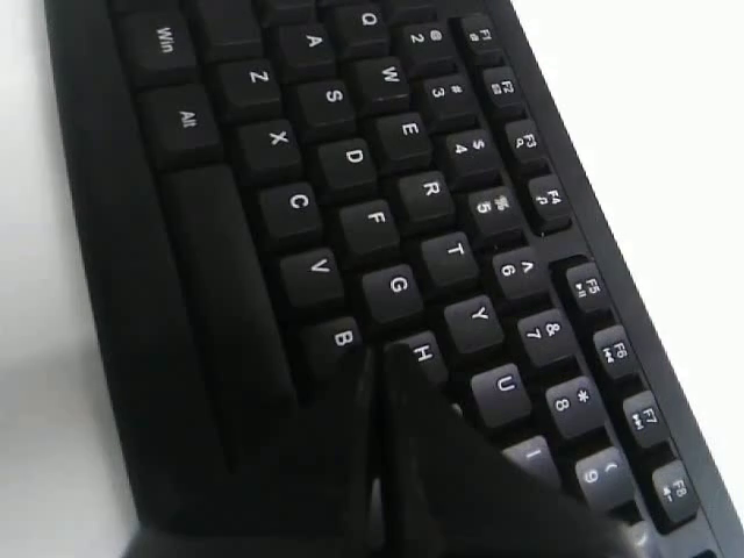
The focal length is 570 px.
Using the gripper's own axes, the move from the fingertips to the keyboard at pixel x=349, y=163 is 0 inches to the left, 2 inches up and 2 inches forward.
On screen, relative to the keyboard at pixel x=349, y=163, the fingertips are lower.
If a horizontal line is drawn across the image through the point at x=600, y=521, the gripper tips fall above it.
